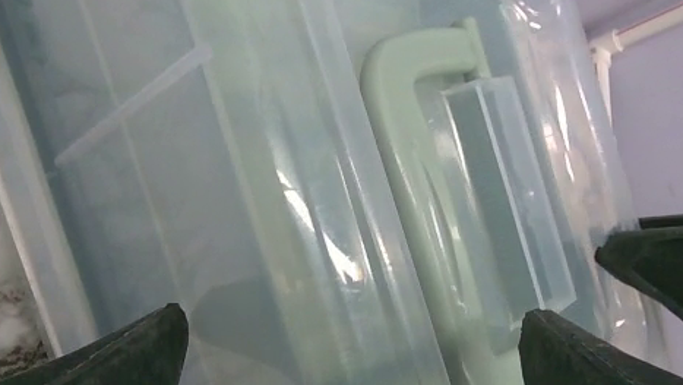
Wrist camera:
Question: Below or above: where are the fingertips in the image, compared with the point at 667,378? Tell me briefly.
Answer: The fingertips appear above the point at 667,378 in the image.

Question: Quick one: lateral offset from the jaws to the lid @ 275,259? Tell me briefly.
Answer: Around 0.7 inches left.

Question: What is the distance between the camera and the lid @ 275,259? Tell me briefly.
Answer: That's 5.3 inches.

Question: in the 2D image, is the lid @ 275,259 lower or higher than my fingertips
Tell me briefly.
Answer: The lid @ 275,259 is higher in the 2D image.

